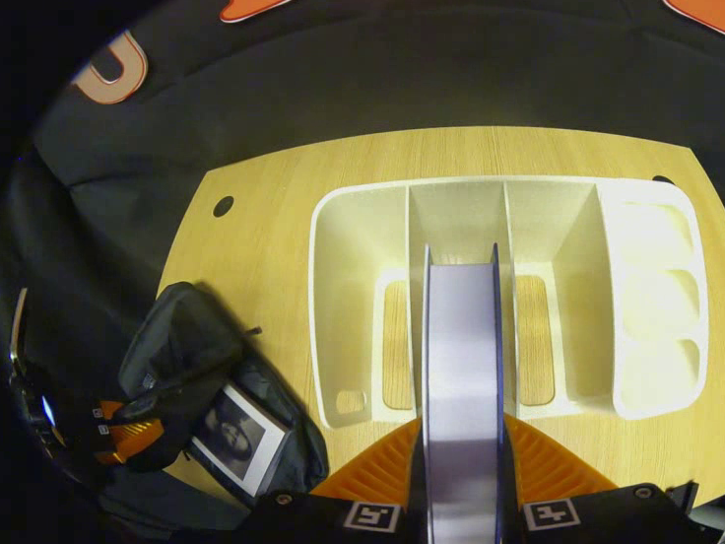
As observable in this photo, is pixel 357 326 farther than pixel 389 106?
No

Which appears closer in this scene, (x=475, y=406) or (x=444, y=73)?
(x=475, y=406)

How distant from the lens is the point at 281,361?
439mm

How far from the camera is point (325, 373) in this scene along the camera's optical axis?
267mm

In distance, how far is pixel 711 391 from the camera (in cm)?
19.2

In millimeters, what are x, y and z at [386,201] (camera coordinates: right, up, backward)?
(19, 72, -280)

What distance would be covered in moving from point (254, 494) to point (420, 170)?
0.631 meters

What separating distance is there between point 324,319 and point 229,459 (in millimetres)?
335

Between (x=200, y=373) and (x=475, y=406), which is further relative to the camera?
(x=200, y=373)

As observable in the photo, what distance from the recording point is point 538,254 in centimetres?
33.6

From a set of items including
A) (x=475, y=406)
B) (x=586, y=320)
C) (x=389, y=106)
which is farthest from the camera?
(x=389, y=106)

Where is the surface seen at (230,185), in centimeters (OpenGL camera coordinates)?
(-31.9, 22.2, -66.5)

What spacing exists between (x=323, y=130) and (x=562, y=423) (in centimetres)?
65.1

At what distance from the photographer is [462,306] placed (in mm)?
149

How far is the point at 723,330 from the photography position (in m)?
0.216

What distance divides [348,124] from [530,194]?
40.4 cm

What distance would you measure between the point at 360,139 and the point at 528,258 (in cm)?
41.6

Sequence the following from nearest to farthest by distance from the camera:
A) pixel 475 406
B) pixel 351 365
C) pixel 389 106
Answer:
pixel 475 406 → pixel 351 365 → pixel 389 106

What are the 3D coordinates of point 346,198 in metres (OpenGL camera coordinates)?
(-0.017, 0.074, -0.281)

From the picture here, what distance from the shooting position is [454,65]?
1.085ft

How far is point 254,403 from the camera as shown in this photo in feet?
1.298

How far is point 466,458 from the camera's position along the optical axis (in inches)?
4.21

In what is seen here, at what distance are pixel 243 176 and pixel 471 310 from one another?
666 mm
